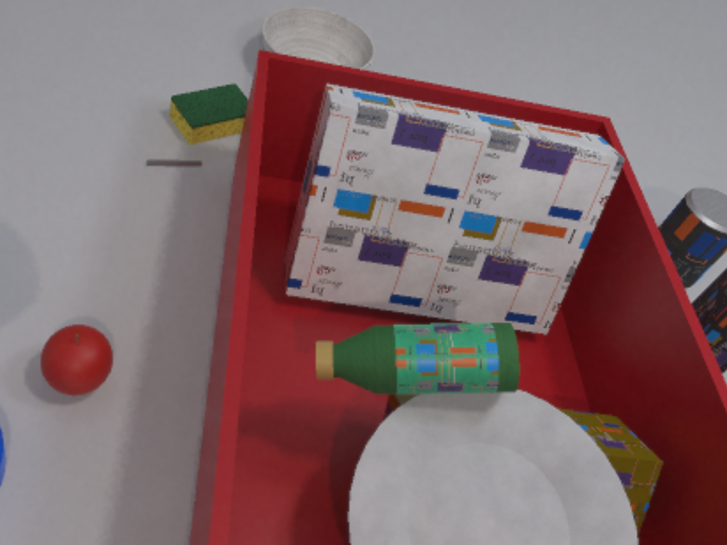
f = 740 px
What's nearer the camera in this picture, pixel x=486, y=397 or the box located at x=445, y=210?
Pixel x=486, y=397.

Estimate depth: pixel x=367, y=149. Use mm.
Around 676 mm.

Figure out whether the can located at x=701, y=231 or the plate located at x=491, y=522 is nearer the camera.
The plate.

How far is pixel x=406, y=268 from where the picture was taken, in mm?
Around 751 mm.

How much distance separates the camera from pixel x=258, y=482, in mm?
Around 639 mm.

I need to know which of the bottle located at x=426, y=358 and pixel x=274, y=434 is farther from the camera.
Pixel x=274, y=434.

Is the camera closer to pixel x=339, y=346 than to pixel x=302, y=120?
Yes.

Taking depth into account, what's the distance between the plate located at x=491, y=522 and pixel x=258, y=482, in mm?
Around 194 mm.

